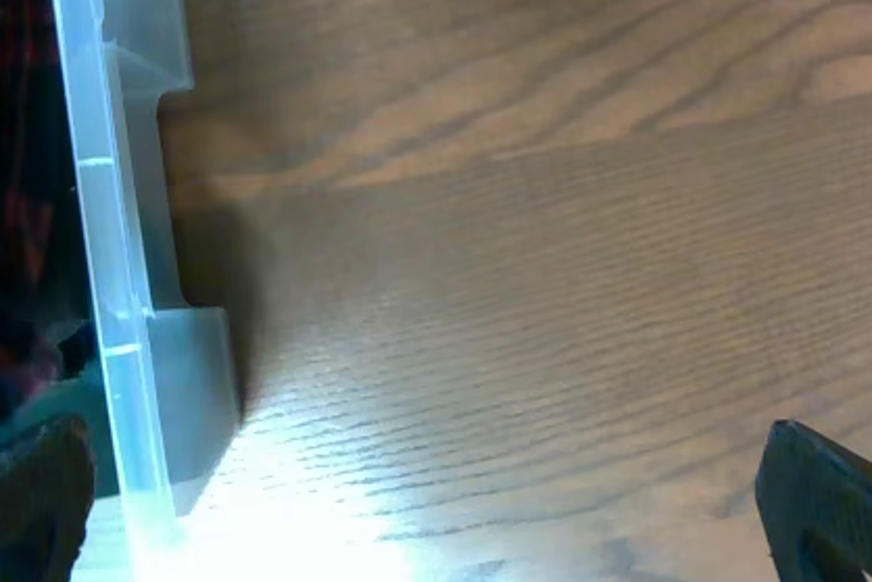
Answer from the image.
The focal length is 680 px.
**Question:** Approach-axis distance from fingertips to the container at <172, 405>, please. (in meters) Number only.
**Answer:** 0.09

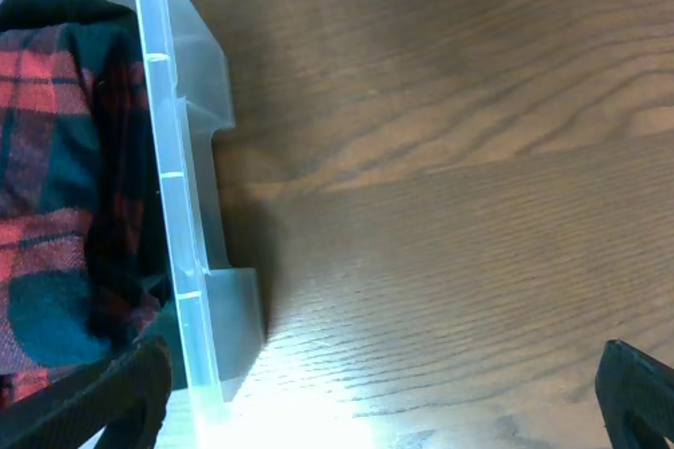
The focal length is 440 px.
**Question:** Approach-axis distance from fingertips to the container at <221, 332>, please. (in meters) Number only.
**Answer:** 0.09

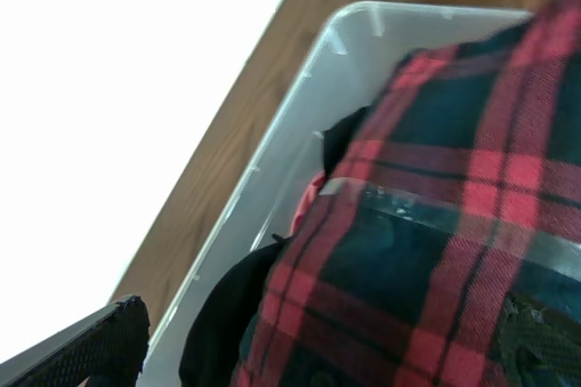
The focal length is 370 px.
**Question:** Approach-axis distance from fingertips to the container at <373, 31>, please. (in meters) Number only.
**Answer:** 0.23

